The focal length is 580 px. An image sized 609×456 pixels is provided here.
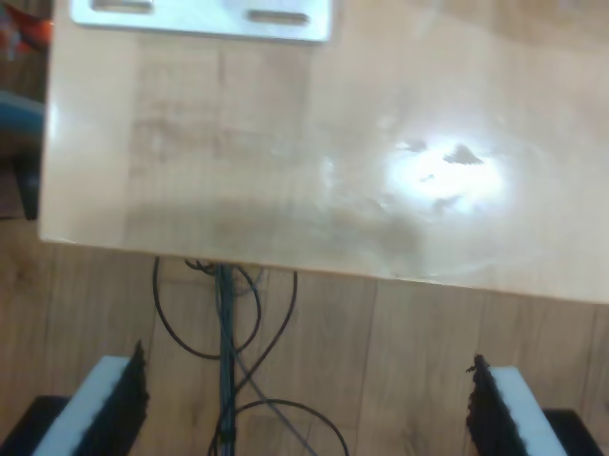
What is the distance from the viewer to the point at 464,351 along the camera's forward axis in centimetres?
108.5

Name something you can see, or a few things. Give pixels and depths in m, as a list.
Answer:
- metal bracket (201,20): 0.294 m

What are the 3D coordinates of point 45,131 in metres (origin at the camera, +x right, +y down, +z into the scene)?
(-0.137, -0.049, 0.301)

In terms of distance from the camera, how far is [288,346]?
1.094 meters

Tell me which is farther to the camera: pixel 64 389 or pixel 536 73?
pixel 64 389

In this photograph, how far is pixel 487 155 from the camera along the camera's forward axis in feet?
0.981

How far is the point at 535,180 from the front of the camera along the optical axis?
11.77 inches

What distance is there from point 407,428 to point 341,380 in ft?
0.508

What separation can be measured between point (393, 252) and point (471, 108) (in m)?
0.084

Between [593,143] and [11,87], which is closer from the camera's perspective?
[593,143]

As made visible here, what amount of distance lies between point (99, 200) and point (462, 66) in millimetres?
200

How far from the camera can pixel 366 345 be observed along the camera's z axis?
108.9 centimetres

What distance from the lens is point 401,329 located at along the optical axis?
108.5cm

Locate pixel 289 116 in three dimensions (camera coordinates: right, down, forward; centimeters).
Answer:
(-1.1, -5.7, 30.1)

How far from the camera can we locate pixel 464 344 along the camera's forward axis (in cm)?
108.4

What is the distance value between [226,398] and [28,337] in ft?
1.333

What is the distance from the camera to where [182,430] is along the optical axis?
1.131m
